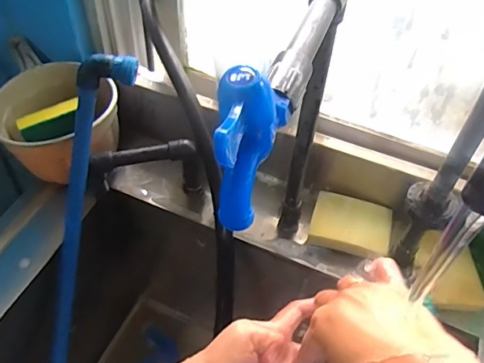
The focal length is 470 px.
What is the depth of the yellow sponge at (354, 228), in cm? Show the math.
Opposite edges: (311, 216), (390, 237)
Physical size ≈ 11.0 cm
Size in pixels = √((390 - 311)² + (237 - 216)²) = 82 px
Distance = focal length · physical size / size in pixels = 470 · 11.0 / 82 = 63.0 cm
